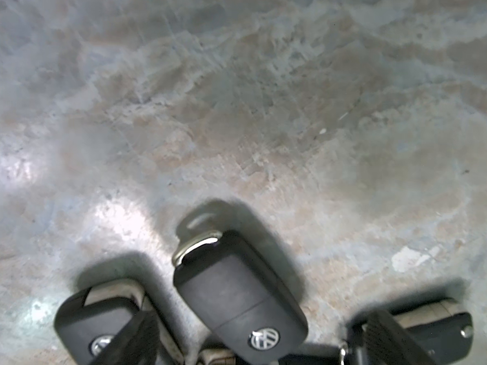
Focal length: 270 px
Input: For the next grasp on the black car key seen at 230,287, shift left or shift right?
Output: left
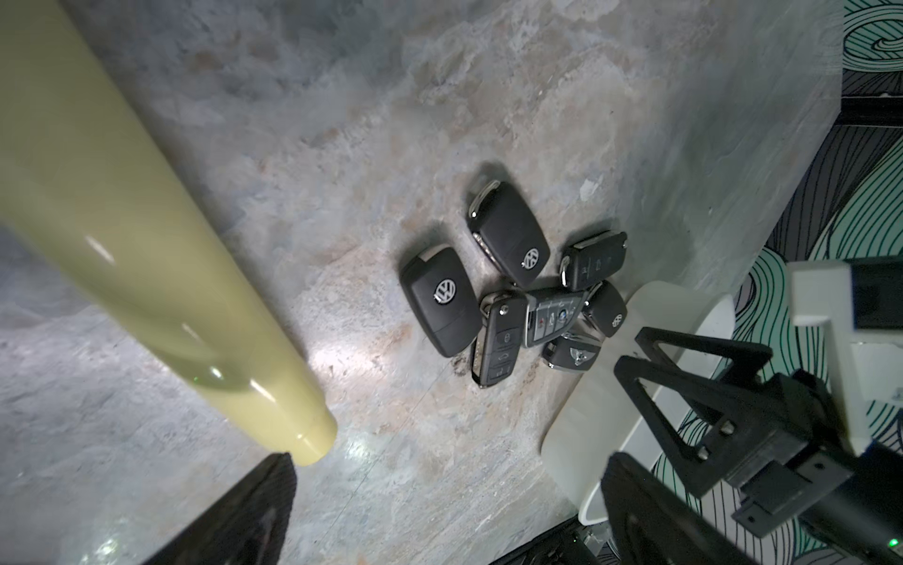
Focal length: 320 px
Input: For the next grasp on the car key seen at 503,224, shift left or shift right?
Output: right
